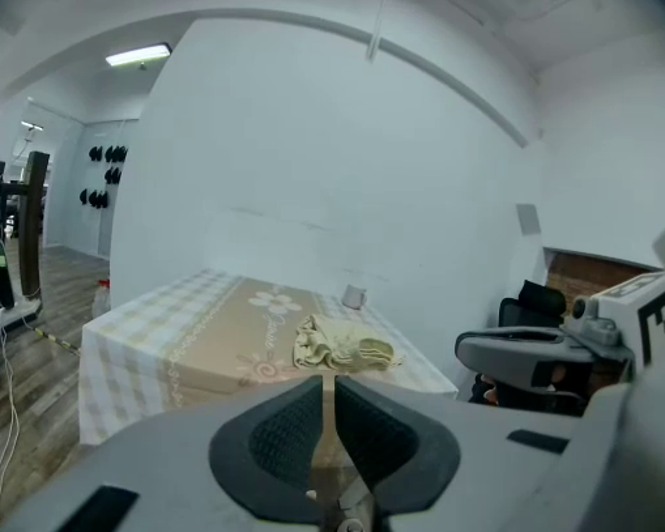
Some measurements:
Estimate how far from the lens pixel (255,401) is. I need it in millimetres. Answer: approximately 67 millimeters
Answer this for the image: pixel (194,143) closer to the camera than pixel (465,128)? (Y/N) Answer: Y
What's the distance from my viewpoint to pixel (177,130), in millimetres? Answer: approximately 620 millimeters
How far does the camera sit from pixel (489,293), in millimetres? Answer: approximately 1044 millimeters
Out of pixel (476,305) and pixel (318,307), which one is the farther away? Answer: pixel (476,305)
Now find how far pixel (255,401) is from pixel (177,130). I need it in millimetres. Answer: approximately 1060 millimeters
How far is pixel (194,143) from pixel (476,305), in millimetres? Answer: approximately 1664 millimeters
